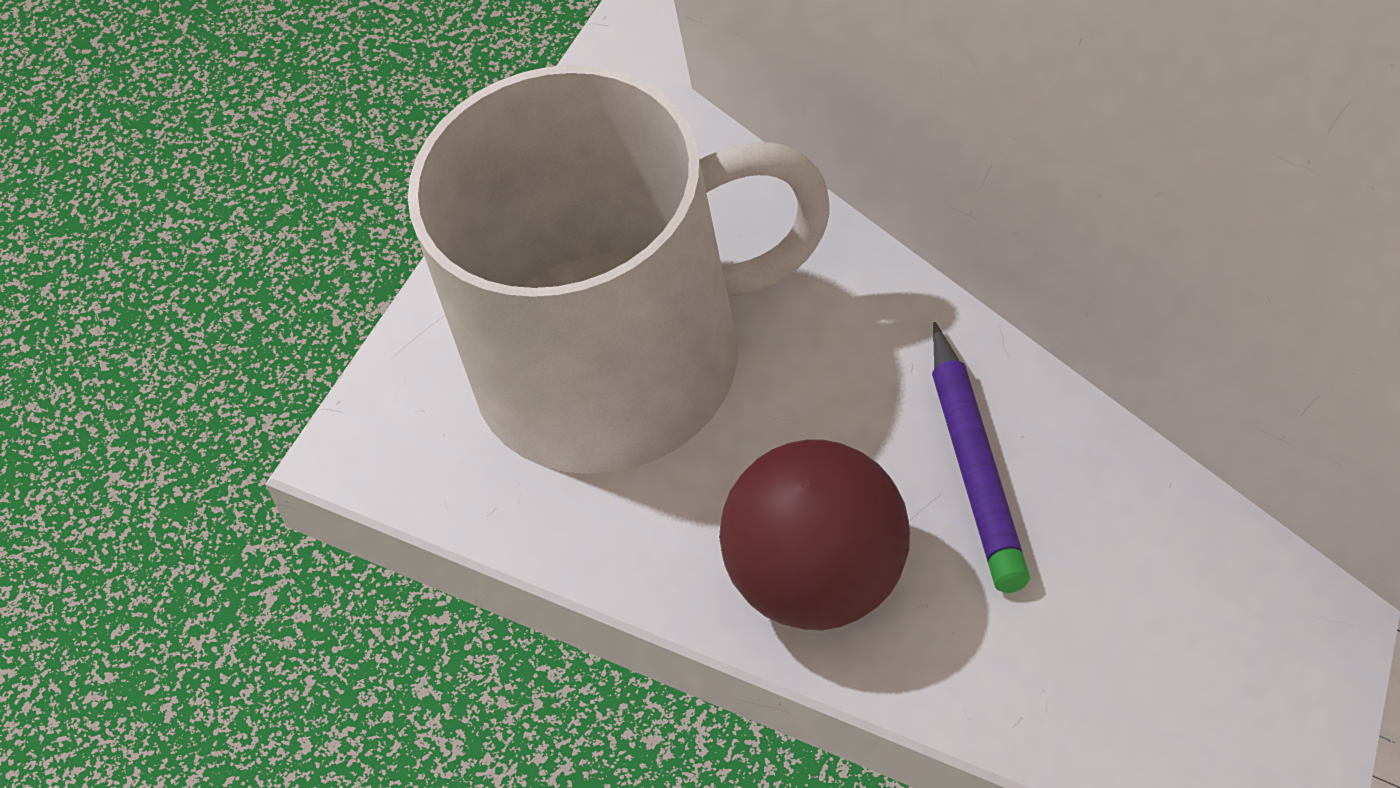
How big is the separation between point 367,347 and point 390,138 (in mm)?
992

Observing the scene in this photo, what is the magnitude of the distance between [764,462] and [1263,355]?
144 mm

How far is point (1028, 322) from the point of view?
82.6 centimetres

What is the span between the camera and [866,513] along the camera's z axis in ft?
2.448

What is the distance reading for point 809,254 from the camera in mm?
824

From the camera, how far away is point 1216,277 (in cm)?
71.8

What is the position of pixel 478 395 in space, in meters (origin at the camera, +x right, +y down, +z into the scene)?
(-0.069, 0.000, 0.824)

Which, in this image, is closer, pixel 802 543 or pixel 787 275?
pixel 802 543

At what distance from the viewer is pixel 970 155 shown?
2.567 ft

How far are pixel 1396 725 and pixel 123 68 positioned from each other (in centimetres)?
139.6

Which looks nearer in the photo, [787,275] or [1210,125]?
[1210,125]

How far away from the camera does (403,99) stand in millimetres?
1857

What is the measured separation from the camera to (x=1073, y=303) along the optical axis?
0.793m

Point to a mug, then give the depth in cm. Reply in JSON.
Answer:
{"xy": [580, 215], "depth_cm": 85.2}

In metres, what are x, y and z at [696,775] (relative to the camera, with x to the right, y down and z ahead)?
(-0.002, 0.221, 1.529)

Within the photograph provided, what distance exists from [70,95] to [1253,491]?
130.1 cm

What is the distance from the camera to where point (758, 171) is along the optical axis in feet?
2.579

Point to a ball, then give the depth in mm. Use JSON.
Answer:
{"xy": [814, 534], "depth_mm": 742}

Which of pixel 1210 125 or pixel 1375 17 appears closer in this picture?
pixel 1375 17
